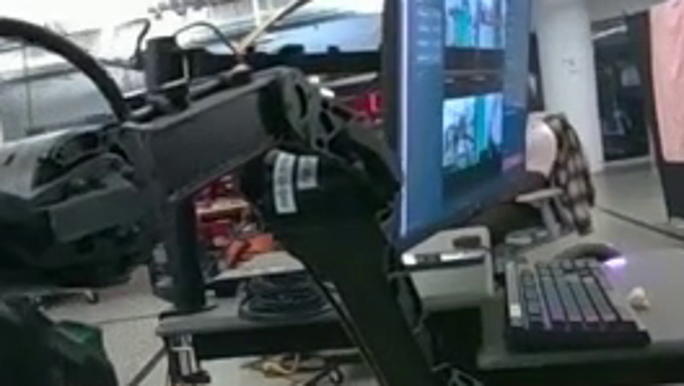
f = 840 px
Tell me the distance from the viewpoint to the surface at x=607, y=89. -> Approximately 529.9cm.
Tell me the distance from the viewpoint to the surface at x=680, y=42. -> Approximately 534.5cm.
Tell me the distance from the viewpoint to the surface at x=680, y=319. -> Approximately 115.9cm.
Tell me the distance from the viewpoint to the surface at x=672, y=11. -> Approximately 535.7cm.
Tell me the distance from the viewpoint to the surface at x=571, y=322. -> Approximately 110.3cm.
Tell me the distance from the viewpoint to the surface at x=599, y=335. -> Approximately 107.8cm.
